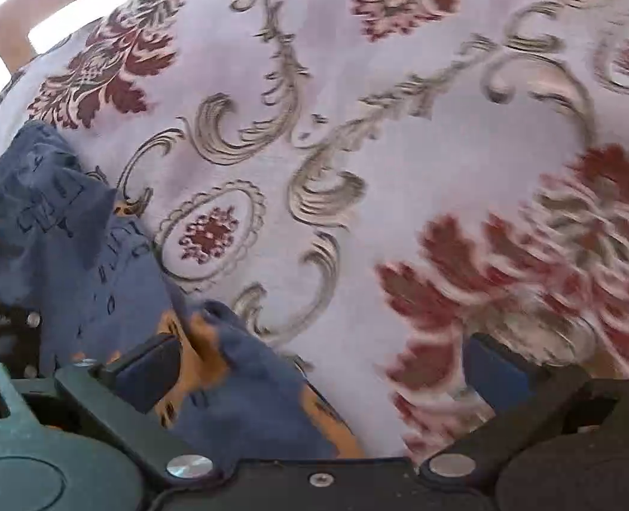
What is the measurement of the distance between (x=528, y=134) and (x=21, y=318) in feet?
0.937

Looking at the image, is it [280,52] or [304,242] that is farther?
[280,52]

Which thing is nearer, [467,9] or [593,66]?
[593,66]

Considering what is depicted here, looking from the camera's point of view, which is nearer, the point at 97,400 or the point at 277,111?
the point at 97,400

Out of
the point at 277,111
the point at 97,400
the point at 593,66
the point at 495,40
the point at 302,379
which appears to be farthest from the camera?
the point at 277,111

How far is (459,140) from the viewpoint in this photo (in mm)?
239

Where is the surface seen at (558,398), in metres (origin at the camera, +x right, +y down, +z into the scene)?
(0.044, 0.027, 0.070)

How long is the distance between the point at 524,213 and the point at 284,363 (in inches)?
5.46

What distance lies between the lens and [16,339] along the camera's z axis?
192mm

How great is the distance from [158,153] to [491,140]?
0.220m

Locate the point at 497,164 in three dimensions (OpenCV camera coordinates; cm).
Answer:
(9.9, -4.8, 22.3)

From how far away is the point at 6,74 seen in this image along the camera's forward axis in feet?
1.310

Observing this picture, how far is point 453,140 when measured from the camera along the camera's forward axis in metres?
0.241

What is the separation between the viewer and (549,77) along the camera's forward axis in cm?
20.5

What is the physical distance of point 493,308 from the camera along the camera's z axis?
0.185 meters

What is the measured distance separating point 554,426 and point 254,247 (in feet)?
0.684

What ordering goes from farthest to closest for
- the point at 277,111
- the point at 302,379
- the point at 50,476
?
the point at 277,111 → the point at 302,379 → the point at 50,476

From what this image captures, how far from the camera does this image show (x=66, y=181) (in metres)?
0.269

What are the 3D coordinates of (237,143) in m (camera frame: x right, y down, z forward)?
(-0.055, -0.079, 0.307)

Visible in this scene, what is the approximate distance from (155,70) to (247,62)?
0.233ft

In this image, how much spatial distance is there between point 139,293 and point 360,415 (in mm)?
128

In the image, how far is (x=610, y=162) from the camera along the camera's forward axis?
7.24 inches

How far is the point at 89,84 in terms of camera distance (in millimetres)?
309
